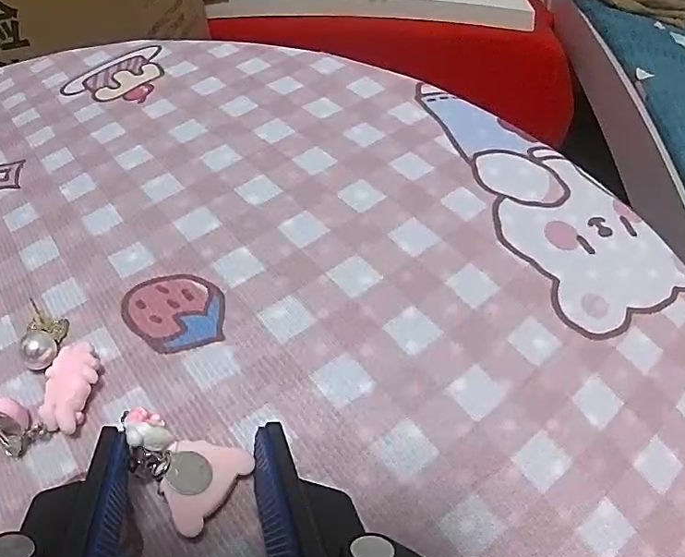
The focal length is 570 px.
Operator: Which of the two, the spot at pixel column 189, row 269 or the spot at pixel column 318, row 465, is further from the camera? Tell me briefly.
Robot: The farther one is the spot at pixel column 189, row 269.
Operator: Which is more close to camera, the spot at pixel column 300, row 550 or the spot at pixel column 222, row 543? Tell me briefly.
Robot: That's the spot at pixel column 300, row 550.
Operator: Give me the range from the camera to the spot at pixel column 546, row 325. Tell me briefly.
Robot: It's roughly 15.4 centimeters from the lens.
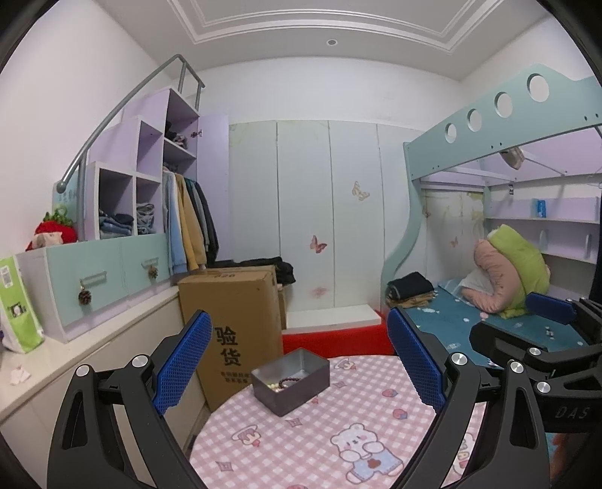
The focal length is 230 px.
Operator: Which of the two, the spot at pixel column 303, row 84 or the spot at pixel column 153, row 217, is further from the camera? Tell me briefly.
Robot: The farther one is the spot at pixel column 303, row 84.
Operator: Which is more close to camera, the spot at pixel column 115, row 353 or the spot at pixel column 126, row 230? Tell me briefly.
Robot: That's the spot at pixel column 115, row 353.
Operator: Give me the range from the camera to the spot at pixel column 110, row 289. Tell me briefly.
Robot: It's roughly 64.9 centimeters from the lens.
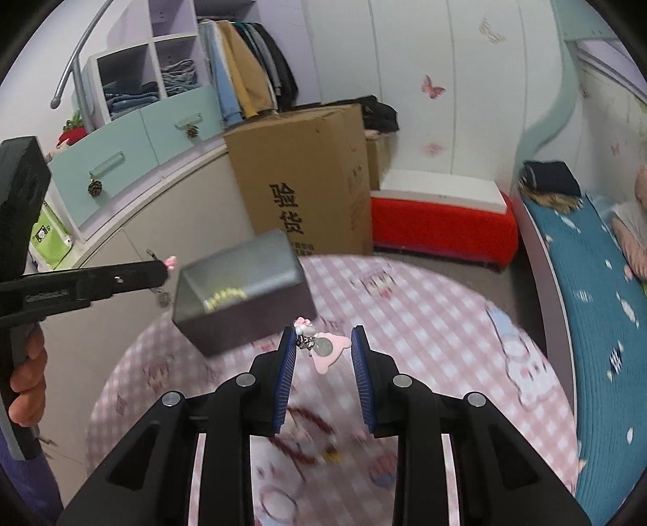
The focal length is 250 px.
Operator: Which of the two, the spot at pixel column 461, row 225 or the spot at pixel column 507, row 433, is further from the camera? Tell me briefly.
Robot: The farther one is the spot at pixel column 461, row 225.
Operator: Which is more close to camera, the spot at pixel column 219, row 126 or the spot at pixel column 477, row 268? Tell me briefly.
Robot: That's the spot at pixel column 219, row 126.
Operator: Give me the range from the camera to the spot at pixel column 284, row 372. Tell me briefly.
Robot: It's roughly 8.8 centimeters from the lens.
